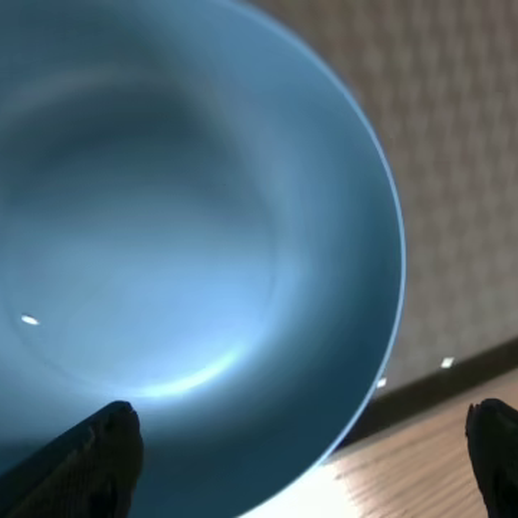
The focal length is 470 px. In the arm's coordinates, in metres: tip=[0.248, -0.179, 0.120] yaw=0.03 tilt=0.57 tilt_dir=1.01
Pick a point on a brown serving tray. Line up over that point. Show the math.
Brown serving tray: at (488, 79)
Spot straight below the gripper: (204, 335)
Offset right in the image: about 0.157 m
Offset up in the image: about 0.140 m
Image right, in the arm's axes = (cos(yaw), sin(yaw)) = (cos(0.03), sin(0.03)) = (1.000, 0.030)
Image up, in the arm's axes = (-sin(yaw), cos(yaw)) = (-0.030, 1.000)
Move = offset right * image right + offset up * image up = 0.157 * (1.000, 0.030) + 0.140 * (-0.030, 1.000) = (0.153, 0.145) m
Goal = tip + move = (0.248, -0.179) + (0.153, 0.145) = (0.401, -0.034) m
Distance to move = sqrt(0.153^2 + 0.145^2) = 0.211 m
Lined up before the move (within 0.02 m)? 0.211 >= 0.02, so no
